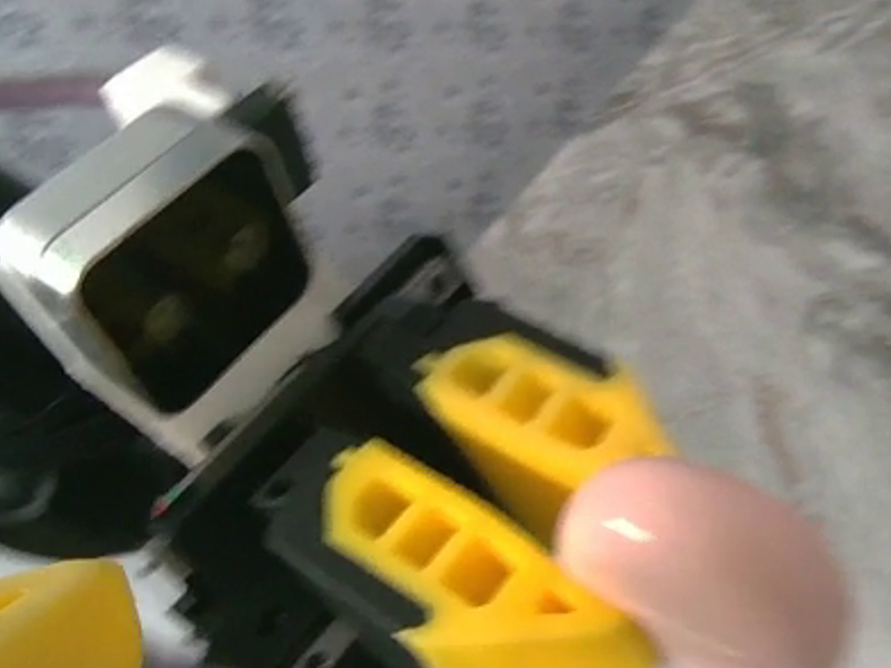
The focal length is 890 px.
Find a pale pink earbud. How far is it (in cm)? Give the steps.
Position in the image: (721, 568)
Edges: (654, 637), (777, 502)
Span in the image = √((777 − 654)² + (637 − 502)²) = 183 px
Actual span ≈ 2.9 cm
Distance = focal length × actual span / span in the image = 890 × 2.9 / 183 = 14.1 cm
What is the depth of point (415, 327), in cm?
19.1
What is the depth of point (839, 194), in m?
0.56
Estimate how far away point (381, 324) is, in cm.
19.3
